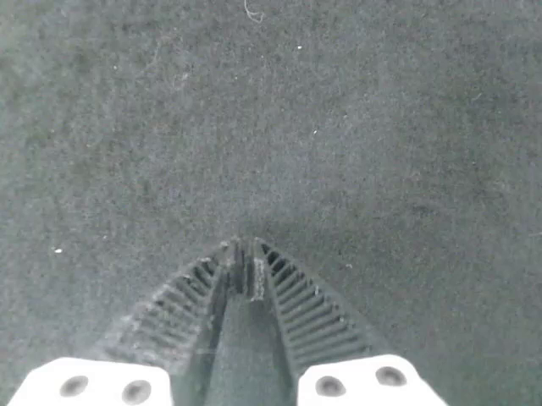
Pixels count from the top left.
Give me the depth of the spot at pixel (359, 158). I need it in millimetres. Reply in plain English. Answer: The spot at pixel (359, 158) sits about 150 millimeters away.
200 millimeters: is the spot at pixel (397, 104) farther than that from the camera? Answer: No.
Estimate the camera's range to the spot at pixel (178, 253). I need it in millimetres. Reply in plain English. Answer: I'd say 145 millimeters.
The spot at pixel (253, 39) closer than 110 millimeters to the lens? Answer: No.
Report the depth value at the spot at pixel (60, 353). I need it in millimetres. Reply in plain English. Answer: Depth: 140 millimeters.
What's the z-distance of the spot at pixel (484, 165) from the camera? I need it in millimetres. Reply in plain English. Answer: It's roughly 153 millimeters from the lens.
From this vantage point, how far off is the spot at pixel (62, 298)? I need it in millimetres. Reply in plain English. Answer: The camera is 141 millimeters from the spot at pixel (62, 298).
